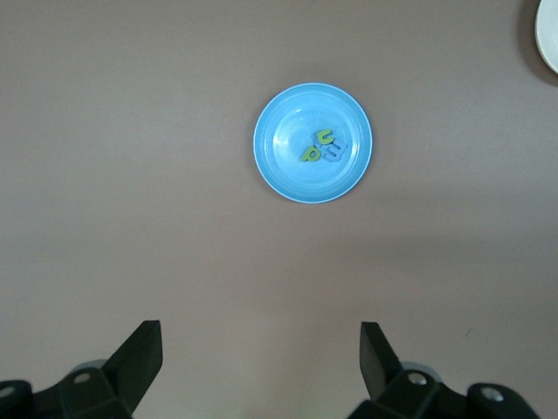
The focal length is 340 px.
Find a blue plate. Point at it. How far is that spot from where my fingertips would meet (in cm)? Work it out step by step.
Where the fingertips would meet: at (260, 341), depth ~ 16.4 cm
Blue plate: at (312, 135), depth ~ 58.4 cm
Ahead = object depth - fingertip depth = 58.4 - 16.4 = 42.0 cm
Right of the fingertips ~ 6.3 cm
Down from the fingertips ~ -19.6 cm
Total distance = sqrt(ahead**2 + right**2 + down**2) = sqrt(42.0**2 + 6.3**2 + (-19.6)**2) = 46.8 cm
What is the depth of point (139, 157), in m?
0.609
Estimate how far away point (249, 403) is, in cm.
67.8
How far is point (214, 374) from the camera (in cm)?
67.2
